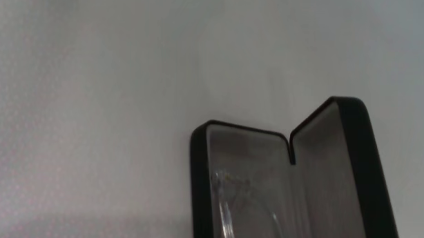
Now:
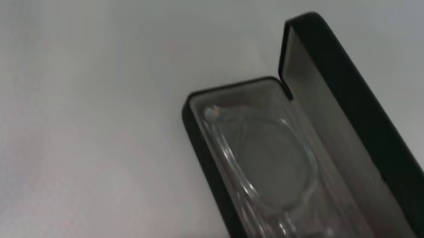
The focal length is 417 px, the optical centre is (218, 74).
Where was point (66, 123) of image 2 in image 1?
[76, 111]
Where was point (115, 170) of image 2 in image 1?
[109, 177]
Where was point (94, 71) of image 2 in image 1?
[118, 65]
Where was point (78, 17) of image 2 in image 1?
[118, 4]
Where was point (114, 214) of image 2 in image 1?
[95, 225]
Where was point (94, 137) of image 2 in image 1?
[99, 135]
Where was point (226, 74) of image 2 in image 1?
[235, 112]
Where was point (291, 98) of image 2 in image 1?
[292, 163]
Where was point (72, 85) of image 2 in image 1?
[93, 73]
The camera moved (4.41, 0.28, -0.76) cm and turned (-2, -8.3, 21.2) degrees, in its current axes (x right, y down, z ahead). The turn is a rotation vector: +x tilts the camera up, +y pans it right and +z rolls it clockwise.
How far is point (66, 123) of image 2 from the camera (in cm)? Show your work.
In image 1: (76, 111)
Lens distortion: small
Corrected for the turn = (76, 111) rotated by (2, 8.3, -21.2) degrees = (159, 132)
Disparity in x = 159 - 66 = 93 px
Pixels from centre = 159 - 218 = -59 px
Depth = (focal length * move right - pixels from centre * move ahead) / disparity = (417 * 4.41 - (-59) * (-0.76)) / 93 = (1838.97 - 44.84) / 93 = 1794.13 / 93 = 19.3 cm
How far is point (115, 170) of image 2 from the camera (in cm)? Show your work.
In image 1: (109, 177)
Lens distortion: small
Corrected for the turn = (109, 177) rotated by (2, 8.3, -21.2) degrees = (211, 181)
Disparity in x = 211 - 115 = 96 px
Pixels from centre = 211 - 218 = -7 px
Depth = (focal length * move right - pixels from centre * move ahead) / disparity = (417 * 4.41 - (-7) * (-0.76)) / 96 = (1838.97 - 5.32) / 96 = 1833.65 / 96 = 19.1 cm
